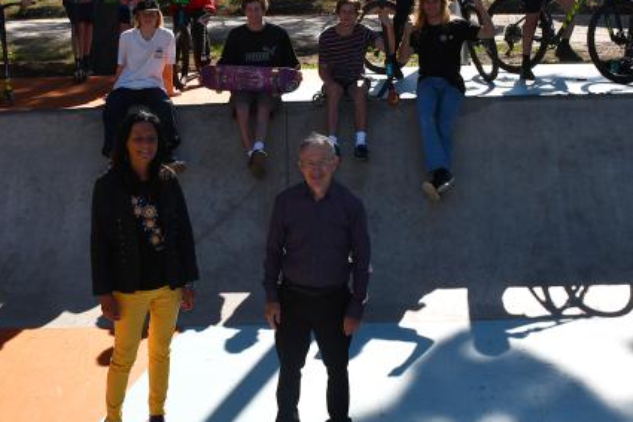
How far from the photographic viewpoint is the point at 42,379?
6.08 metres

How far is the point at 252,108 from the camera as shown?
8.32 meters

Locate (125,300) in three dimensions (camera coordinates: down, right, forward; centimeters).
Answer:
(47, -100, 489)

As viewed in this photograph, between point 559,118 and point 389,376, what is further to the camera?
point 559,118

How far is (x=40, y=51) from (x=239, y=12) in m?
7.99

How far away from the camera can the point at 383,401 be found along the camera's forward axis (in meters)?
5.73

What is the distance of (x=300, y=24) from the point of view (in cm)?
2615

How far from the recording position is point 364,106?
834cm

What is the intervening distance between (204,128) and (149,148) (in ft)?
13.3

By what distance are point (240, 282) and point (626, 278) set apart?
3.01 m

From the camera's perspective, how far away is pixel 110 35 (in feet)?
47.6

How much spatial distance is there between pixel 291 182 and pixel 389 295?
1652mm

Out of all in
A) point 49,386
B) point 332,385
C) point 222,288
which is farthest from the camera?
point 222,288

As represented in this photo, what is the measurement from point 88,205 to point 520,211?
3.72 metres

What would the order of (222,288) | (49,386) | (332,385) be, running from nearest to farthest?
(332,385) < (49,386) < (222,288)

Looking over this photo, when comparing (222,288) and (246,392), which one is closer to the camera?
(246,392)

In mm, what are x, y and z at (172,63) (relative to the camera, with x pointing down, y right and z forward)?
(-1241, -1217, 7901)

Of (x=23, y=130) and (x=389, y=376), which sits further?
(x=23, y=130)

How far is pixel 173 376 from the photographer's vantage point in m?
6.11

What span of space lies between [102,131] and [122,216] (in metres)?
4.11

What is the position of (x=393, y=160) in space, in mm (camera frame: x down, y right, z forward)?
(-451, 685, 8495)

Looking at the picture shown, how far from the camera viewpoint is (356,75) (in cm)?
835

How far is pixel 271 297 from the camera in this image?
4.81m
